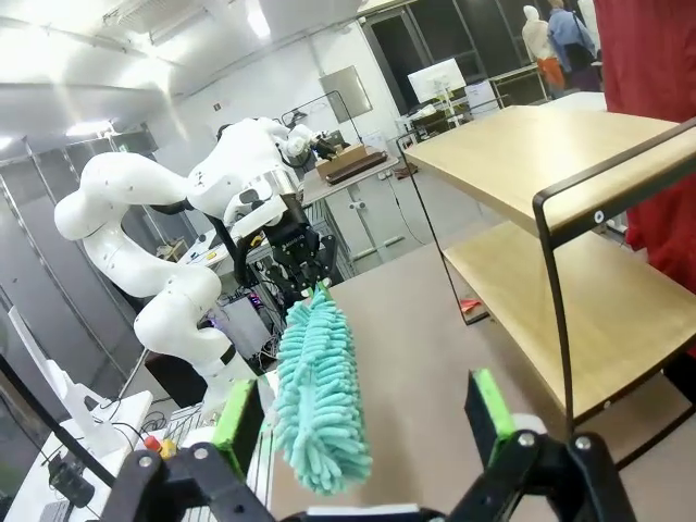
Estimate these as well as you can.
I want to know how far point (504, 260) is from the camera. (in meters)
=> 0.532 m
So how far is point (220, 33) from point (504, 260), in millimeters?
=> 4085 mm
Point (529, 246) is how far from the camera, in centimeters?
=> 52.9 cm
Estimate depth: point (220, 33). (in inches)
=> 134.0 in
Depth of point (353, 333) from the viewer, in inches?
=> 33.4 in
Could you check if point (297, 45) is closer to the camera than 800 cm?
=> yes
